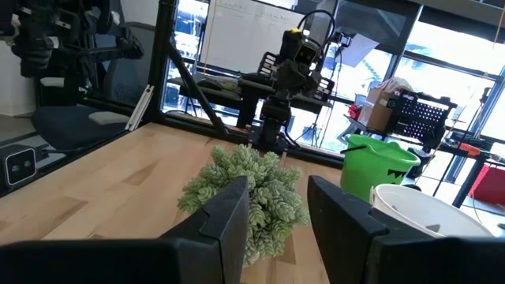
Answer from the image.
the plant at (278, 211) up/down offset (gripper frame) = 10.9 centimeters down
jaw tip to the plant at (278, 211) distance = 17.2 centimeters
